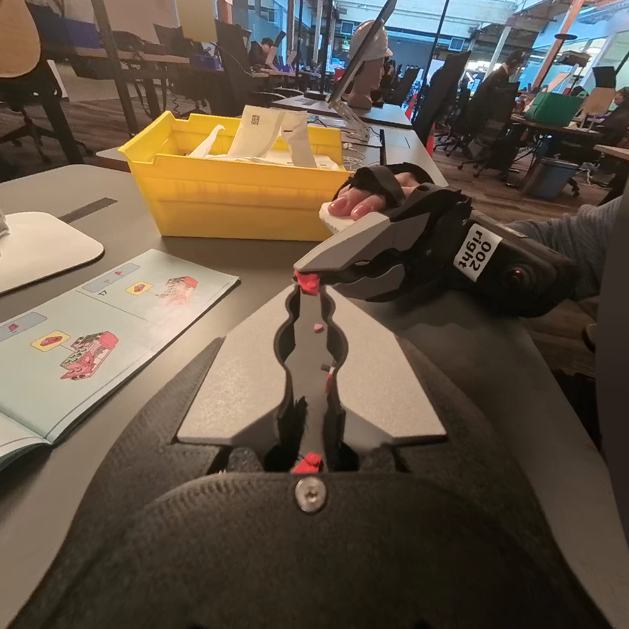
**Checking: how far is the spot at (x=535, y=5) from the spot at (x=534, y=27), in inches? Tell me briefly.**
The distance from the spot at (x=535, y=5) to the spot at (x=534, y=27) is 11.9 inches.

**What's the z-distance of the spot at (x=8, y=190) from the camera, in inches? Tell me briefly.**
The camera is separated from the spot at (x=8, y=190) by 15.5 inches.

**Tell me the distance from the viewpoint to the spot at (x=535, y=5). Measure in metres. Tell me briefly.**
Relative to the camera, the spot at (x=535, y=5) sits at a depth of 4.426 metres.

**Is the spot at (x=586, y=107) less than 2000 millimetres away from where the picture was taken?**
nope

